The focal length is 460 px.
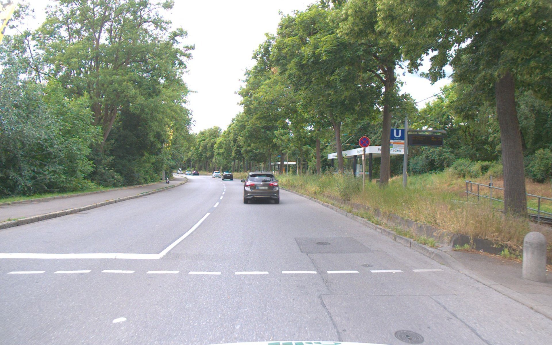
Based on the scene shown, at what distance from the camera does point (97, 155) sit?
111ft

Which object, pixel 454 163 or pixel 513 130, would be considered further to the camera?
pixel 454 163

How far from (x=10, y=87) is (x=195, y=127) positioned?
5151 cm

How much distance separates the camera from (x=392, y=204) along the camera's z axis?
13470 mm

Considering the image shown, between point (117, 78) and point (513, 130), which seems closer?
point (513, 130)

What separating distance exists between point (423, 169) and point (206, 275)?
175 feet

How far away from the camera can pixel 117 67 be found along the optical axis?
117ft

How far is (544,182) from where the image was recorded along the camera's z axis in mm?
33598

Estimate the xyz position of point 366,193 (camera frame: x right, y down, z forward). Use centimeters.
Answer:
(314, 81, 1690)

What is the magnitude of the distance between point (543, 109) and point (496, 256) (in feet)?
105

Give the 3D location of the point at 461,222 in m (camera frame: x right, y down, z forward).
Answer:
(3.53, 0.97, 9.05)

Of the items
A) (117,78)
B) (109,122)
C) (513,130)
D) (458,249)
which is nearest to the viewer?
(458,249)

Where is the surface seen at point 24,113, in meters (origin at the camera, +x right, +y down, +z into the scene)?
(-11.96, -2.51, 21.68)

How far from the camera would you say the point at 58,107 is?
87.6 ft

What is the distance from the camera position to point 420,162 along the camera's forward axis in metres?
57.9

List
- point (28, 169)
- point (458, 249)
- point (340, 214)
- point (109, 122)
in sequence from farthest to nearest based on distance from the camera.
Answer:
point (109, 122)
point (28, 169)
point (340, 214)
point (458, 249)

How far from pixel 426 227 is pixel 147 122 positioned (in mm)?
29861

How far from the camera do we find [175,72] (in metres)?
38.7

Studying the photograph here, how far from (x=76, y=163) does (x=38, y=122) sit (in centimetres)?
604

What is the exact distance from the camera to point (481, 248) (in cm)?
788

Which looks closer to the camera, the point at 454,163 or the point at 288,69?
the point at 288,69

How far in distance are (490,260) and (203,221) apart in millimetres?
9159

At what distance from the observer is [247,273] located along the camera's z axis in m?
7.23
